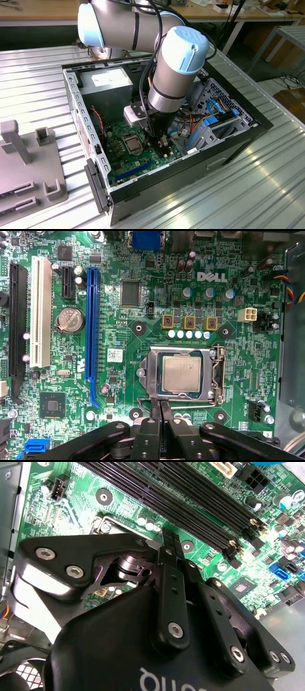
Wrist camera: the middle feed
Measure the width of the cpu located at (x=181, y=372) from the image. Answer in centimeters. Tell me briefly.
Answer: Approximately 3.2 cm.
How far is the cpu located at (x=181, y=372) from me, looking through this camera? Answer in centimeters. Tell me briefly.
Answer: Around 15.9 cm.
